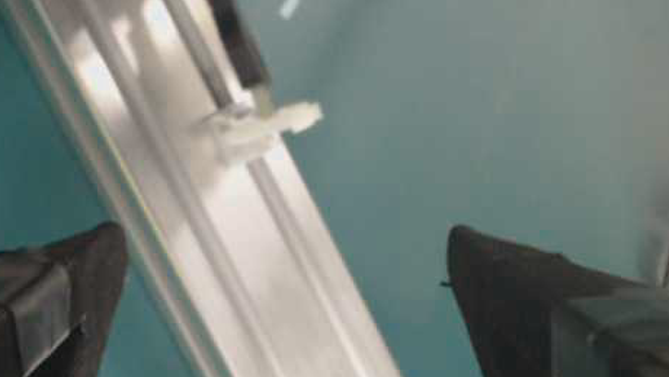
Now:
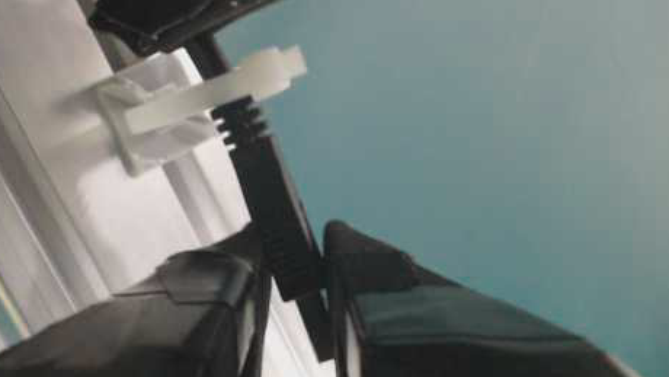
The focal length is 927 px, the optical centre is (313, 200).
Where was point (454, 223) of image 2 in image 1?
[443, 218]
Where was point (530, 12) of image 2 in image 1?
[501, 72]
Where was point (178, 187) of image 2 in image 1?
[255, 178]
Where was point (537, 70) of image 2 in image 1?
[507, 113]
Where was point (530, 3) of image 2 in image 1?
[501, 66]
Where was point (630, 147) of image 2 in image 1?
[585, 170]
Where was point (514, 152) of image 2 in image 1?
[489, 170]
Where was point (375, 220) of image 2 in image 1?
[386, 213]
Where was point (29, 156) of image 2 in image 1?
[171, 157]
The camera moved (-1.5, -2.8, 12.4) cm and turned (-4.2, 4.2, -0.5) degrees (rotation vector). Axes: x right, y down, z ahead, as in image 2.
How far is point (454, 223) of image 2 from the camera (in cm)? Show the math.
Match in image 1: (443, 218)
Lens distortion: small
Without the rotation = (443, 218) rotated by (4.2, -4.2, 0.5) degrees = (375, 151)
Shift in x = 375 − 454 = -79 px
Pixels from centre = 375 − 313 = 62 px
Depth = (focal length × move right − pixels from centre × move ahead) / shift = (927 × (-1.5) − 62 × 12.4) / (-79) = (-1390.5 − 768.8) / (-79) = -2159.3 / (-79) = 27.3 cm
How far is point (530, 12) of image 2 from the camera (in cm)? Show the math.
Match in image 1: (501, 72)
Lens distortion: small
Without the rotation = (501, 72) rotated by (4.2, -4.2, 0.5) degrees = (434, 5)
Shift in x = 434 − 530 = -96 px
Pixels from centre = 434 − 313 = 121 px
Depth = (focal length × move right − pixels from centre × move ahead) / shift = (927 × (-1.5) − 121 × 12.4) / (-96) = (-1390.5 − 1500.4) / (-96) = -2890.9 / (-96) = 30.1 cm
